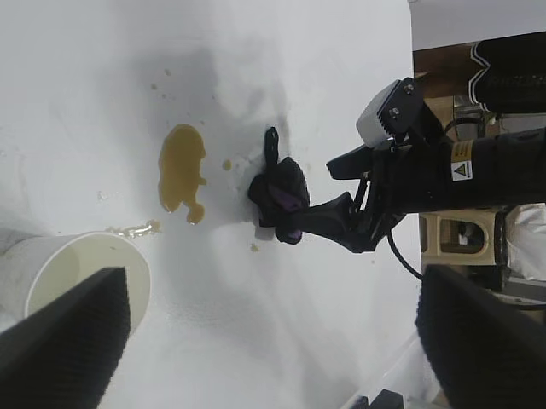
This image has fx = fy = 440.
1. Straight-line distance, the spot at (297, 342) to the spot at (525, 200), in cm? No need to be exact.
approximately 30 cm
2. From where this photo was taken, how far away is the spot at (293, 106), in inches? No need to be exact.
approximately 19 in
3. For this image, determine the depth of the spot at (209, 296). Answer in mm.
approximately 394 mm
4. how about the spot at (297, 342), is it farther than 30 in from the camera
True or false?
false
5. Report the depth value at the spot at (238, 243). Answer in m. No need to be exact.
approximately 0.42 m
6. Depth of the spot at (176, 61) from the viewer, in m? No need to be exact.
approximately 0.36 m
